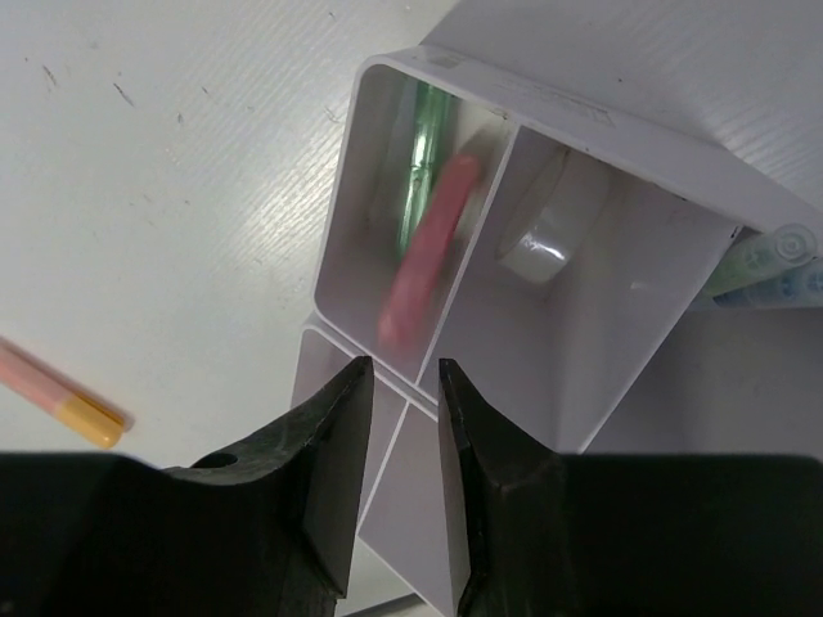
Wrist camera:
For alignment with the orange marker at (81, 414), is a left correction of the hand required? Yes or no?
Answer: yes
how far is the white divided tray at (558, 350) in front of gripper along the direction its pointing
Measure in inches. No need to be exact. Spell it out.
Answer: one inch
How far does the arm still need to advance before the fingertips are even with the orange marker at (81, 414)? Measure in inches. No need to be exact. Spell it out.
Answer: three inches
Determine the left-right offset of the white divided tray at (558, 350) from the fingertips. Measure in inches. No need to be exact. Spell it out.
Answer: right: two inches
